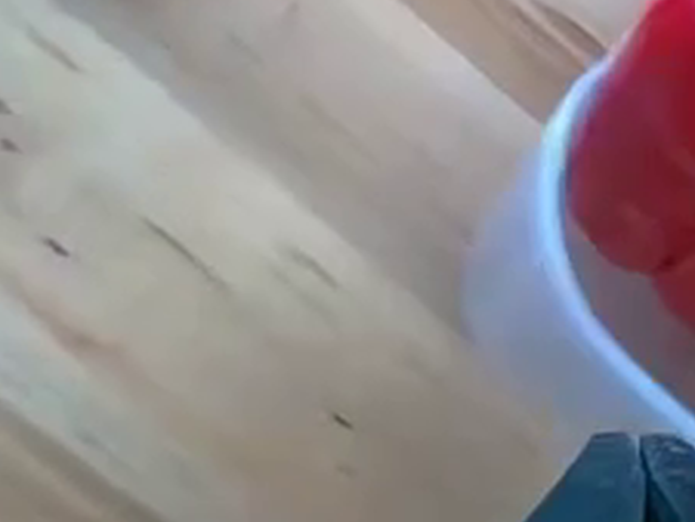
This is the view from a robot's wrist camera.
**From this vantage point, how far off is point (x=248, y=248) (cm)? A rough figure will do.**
Point (x=248, y=248) is at a depth of 19 cm.

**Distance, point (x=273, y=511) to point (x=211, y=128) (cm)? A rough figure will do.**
The straight-line distance between point (x=273, y=511) and point (x=211, y=128) is 7 cm.

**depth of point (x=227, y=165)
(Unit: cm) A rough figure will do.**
The z-distance from the camera to point (x=227, y=165) is 19 cm.

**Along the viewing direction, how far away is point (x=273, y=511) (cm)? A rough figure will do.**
Looking through the camera, point (x=273, y=511) is about 18 cm away.

